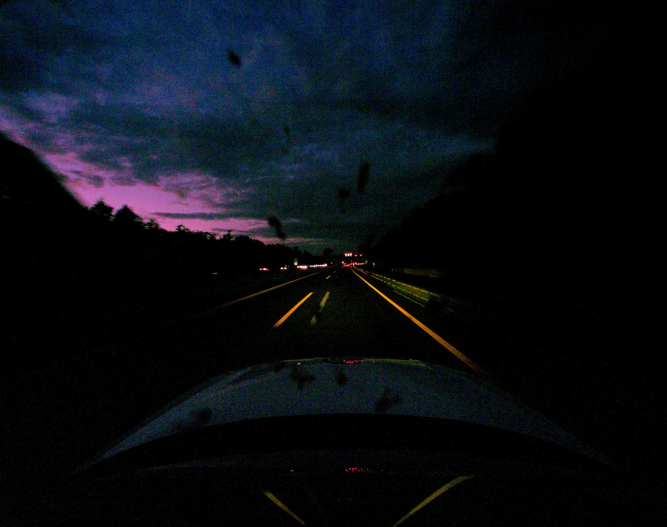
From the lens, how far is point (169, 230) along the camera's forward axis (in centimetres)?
7338

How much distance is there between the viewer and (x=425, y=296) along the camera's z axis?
30.0 feet

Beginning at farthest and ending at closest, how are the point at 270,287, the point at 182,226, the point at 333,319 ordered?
the point at 182,226 → the point at 270,287 → the point at 333,319

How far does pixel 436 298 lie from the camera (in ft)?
26.0

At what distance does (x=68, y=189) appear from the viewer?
9.92 metres

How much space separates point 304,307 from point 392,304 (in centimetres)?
316

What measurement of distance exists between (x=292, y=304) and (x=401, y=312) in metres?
4.04

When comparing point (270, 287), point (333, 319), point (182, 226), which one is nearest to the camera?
point (333, 319)

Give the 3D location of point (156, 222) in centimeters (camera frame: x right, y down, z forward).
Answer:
(-4024, -869, 5530)

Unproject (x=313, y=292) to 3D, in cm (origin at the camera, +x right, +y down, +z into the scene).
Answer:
(-132, 158, 1317)

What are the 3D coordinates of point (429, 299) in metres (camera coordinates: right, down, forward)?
(3.12, 1.25, 8.50)

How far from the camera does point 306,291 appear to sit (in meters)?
13.5

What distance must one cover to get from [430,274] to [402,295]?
7567mm

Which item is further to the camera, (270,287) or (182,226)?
(182,226)

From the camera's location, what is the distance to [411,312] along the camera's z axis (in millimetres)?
7445

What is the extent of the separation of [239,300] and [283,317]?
4.13 meters

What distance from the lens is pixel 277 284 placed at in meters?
17.9

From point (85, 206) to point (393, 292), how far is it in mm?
14391

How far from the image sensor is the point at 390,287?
15.0m

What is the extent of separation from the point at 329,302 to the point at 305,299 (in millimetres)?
1513

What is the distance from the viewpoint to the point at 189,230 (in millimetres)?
78977
